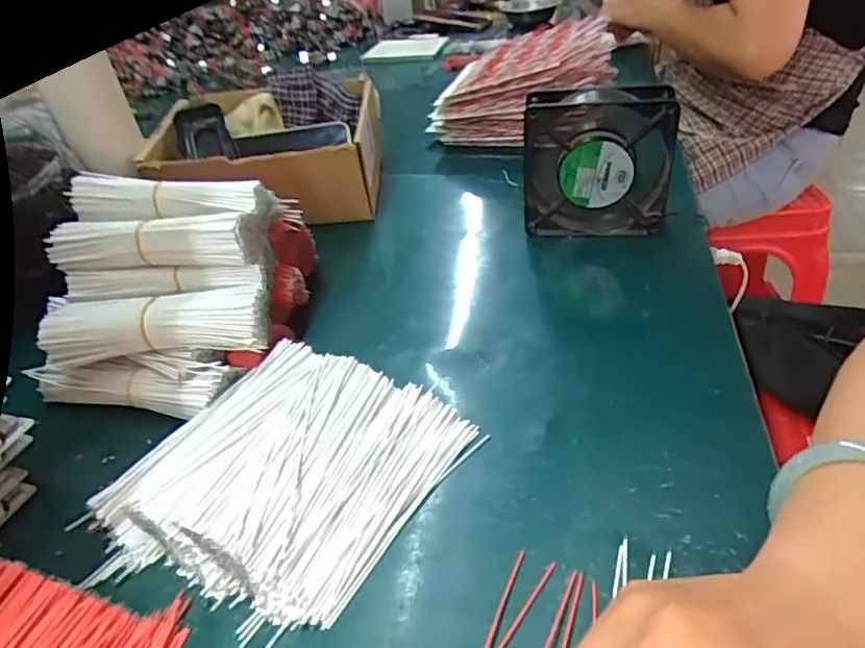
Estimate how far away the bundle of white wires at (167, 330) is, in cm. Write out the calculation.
Edges: (37, 336), (268, 316)
Physical size: about 16.1 cm
Size in pixels = sqrt((268 - 37)^2 + (336 - 316)^2) = 232 px
Focal length: about 600 px
Depth = focal length * physical size / size in pixels = 600 * 16.1 / 232 = 41.6 cm
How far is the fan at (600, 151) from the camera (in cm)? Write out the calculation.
Edges: (523, 160), (675, 160)
Physical size: about 13.1 cm
Size in pixels = 675 - 523 = 152 px
Depth = focal length * physical size / size in pixels = 600 * 13.1 / 152 = 51.7 cm
